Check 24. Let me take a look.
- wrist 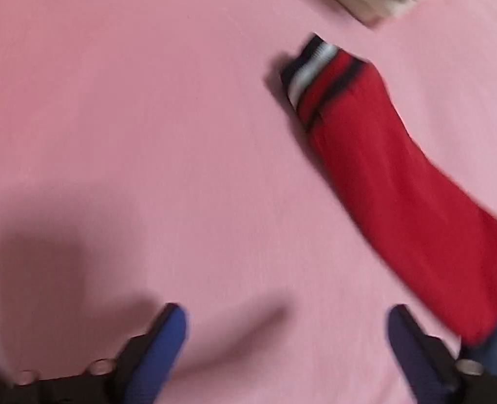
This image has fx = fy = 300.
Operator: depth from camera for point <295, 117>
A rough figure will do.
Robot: The depth is 20 cm.
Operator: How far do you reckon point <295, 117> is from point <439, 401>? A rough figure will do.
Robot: Just about 19 cm.
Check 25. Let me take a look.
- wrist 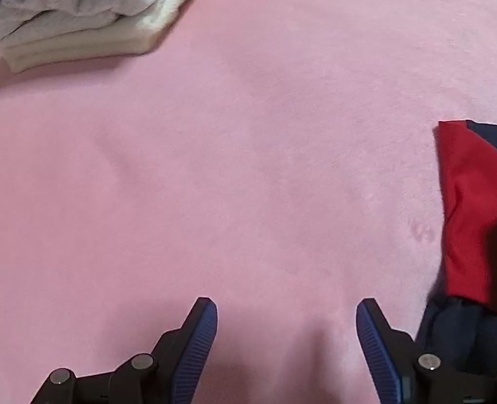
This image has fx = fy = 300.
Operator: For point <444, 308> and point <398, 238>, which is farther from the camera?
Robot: I'd go with point <398, 238>.
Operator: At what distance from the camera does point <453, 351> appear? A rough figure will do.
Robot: The camera is 12 cm from point <453, 351>.
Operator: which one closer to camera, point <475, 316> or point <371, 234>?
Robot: point <475, 316>
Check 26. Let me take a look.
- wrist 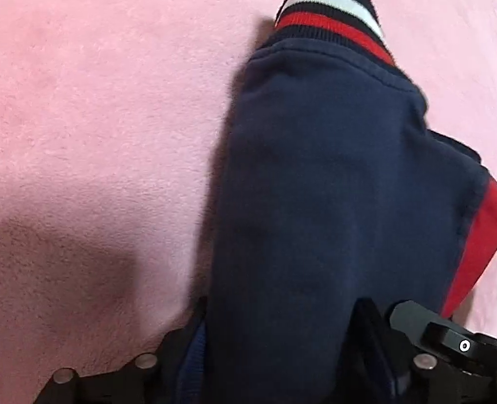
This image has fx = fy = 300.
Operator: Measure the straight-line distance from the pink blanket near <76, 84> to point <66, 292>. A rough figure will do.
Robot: approx 9 cm
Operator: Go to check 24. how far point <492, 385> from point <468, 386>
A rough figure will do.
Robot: I'd say 1 cm.
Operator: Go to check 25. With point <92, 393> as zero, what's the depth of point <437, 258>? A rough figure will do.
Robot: 10 cm behind.
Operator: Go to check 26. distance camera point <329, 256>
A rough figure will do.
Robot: Roughly 10 cm from the viewpoint.
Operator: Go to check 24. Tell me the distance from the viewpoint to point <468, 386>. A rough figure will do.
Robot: Somewhere near 6 cm.
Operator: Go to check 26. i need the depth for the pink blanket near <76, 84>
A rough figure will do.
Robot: Estimated at 11 cm.
